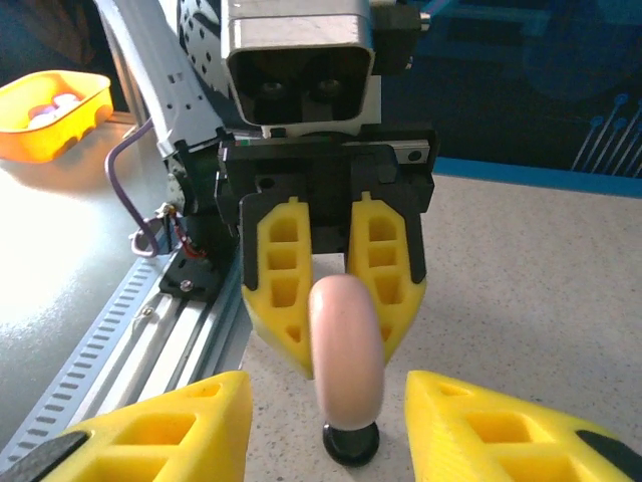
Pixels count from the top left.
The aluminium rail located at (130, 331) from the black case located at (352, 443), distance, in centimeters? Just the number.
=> 25.6
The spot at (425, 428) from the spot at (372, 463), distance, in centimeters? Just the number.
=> 29.7
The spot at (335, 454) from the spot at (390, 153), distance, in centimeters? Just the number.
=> 26.9
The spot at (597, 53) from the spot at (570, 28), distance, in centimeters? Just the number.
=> 6.2
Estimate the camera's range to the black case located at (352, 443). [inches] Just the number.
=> 12.9
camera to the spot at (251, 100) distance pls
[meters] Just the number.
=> 0.125
